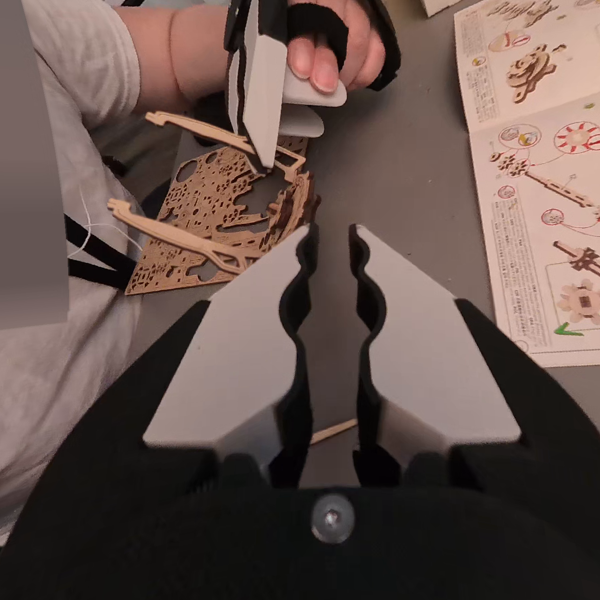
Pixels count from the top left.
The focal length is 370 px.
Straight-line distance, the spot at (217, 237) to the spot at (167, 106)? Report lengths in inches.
9.3 inches.
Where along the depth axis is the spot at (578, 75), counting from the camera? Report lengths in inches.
7.3 inches.
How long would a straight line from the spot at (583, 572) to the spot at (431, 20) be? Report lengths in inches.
15.1 inches.
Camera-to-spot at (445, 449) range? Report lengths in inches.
2.5 inches.
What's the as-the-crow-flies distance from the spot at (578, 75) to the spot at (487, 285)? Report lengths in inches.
5.4 inches.
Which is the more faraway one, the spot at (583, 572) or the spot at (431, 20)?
The spot at (431, 20).
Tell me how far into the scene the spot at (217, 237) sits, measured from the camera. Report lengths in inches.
12.9 inches.
